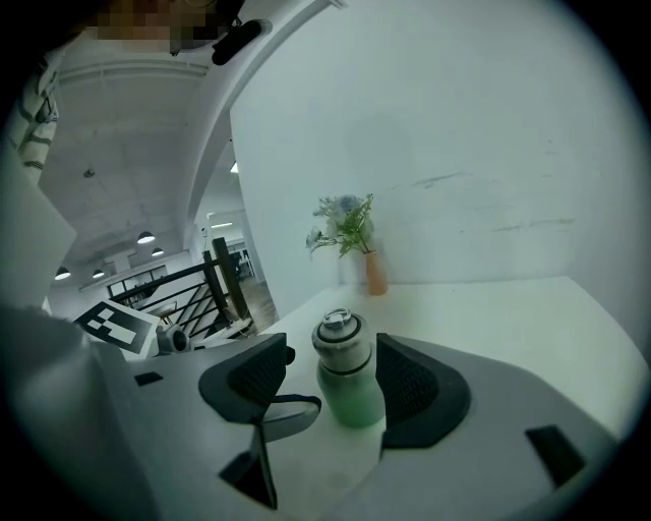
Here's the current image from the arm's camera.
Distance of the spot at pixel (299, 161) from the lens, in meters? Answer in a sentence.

The depth of the spot at pixel (299, 161) is 0.561 meters.

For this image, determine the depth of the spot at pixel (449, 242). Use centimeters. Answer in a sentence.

Along the camera's viewing axis, the spot at pixel (449, 242) is 34.6 centimeters out.

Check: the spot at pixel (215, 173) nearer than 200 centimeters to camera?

No.

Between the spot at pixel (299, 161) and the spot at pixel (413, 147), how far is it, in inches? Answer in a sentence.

From the spot at pixel (413, 147) to the spot at pixel (299, 161) it is 17.0 inches.

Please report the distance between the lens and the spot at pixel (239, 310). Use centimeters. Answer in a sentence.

The range from the camera to the spot at pixel (239, 310) is 196.6 centimeters.

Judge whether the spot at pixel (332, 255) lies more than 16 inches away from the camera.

Yes.

